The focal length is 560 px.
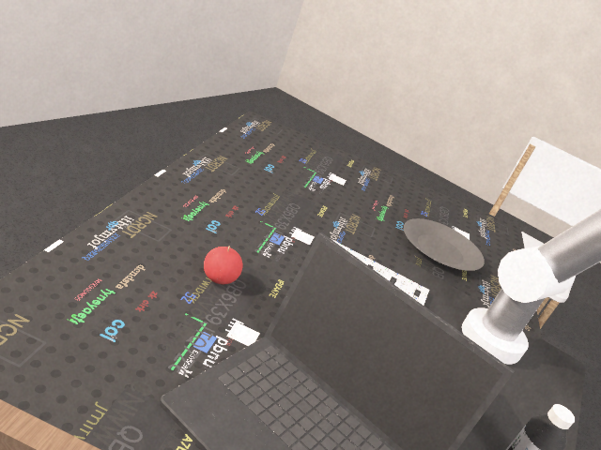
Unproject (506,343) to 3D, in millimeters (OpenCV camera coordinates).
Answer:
(366, 211, 996)

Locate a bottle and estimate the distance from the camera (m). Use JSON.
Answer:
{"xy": [545, 430], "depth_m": 0.734}

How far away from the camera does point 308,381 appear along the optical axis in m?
0.789

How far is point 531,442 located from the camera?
2.439 ft

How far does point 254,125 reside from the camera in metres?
1.575

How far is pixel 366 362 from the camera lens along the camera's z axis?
752mm

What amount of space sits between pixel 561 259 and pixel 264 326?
0.486 meters

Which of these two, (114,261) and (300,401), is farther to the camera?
(114,261)

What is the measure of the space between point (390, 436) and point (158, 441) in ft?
0.980

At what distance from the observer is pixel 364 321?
75.0 cm

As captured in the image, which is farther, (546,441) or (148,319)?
(148,319)

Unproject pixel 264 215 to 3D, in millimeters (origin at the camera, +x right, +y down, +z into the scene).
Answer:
(-75, -21, 1168)

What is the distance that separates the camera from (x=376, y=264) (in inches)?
44.29

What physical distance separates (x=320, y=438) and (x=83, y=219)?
183.5cm

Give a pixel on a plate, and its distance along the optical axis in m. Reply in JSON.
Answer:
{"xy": [443, 244], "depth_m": 1.324}

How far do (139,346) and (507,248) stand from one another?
1.011 meters

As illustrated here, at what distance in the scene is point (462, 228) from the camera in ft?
4.752

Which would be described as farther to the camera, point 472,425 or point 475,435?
point 475,435

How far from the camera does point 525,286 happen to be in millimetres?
934
